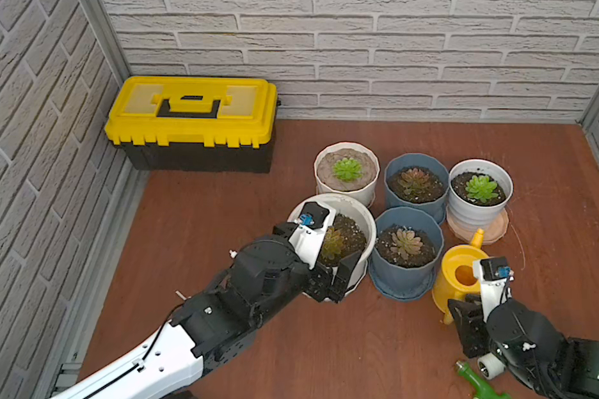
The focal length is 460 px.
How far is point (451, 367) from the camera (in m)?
0.838
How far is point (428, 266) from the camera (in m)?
0.832
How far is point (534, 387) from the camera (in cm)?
58.5
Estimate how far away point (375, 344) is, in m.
0.867
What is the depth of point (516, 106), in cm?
123.6
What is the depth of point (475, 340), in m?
0.673
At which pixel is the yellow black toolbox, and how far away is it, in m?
(226, 125), 1.022 m
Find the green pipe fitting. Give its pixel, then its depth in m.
(484, 397), 0.794 m
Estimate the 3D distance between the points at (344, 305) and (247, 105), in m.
0.473
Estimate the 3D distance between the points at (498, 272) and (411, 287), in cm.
29.5
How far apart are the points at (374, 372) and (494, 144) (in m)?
0.648
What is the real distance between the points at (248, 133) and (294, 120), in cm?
27.4
